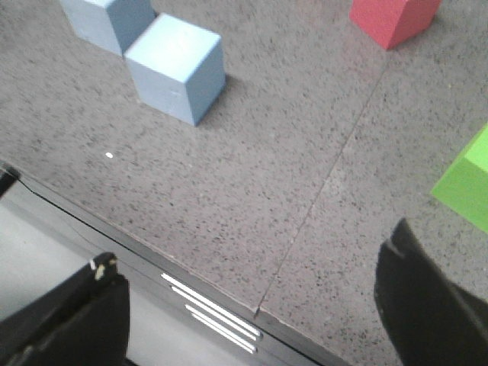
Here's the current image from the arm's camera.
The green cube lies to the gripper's right.
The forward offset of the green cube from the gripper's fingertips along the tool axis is 17 cm.
